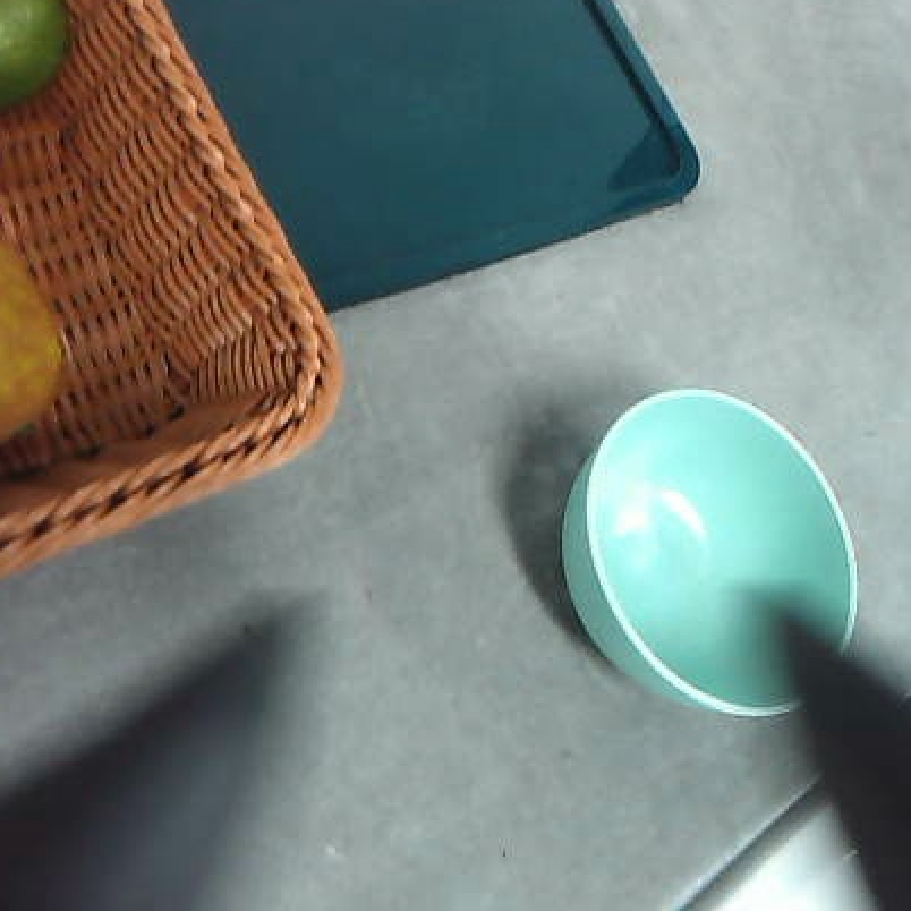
> Would the horizontal pixel coordinate of the centre be larger than that of the brown wicker basket near (220, 252)?
yes
> The brown wicker basket near (220, 252) would fall on which page of a book spread, left or right, if the image is printed mirrored?
right
